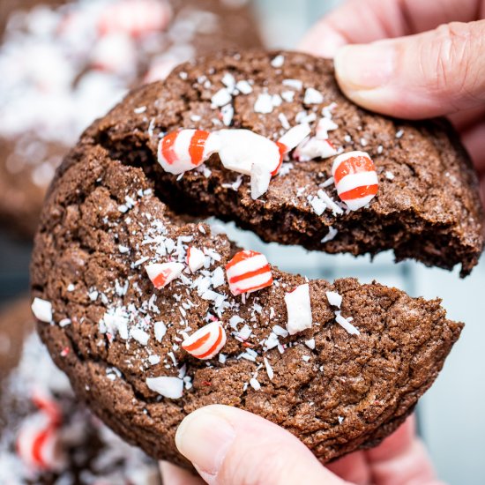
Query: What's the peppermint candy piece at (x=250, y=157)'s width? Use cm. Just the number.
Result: 0.9
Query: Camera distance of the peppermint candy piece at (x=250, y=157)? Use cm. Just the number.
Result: 19.2
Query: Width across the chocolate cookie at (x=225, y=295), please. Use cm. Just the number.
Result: 9.0
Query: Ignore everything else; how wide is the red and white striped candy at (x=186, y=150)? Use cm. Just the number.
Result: 0.8
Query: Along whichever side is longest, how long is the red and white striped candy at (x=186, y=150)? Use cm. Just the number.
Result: 1.3
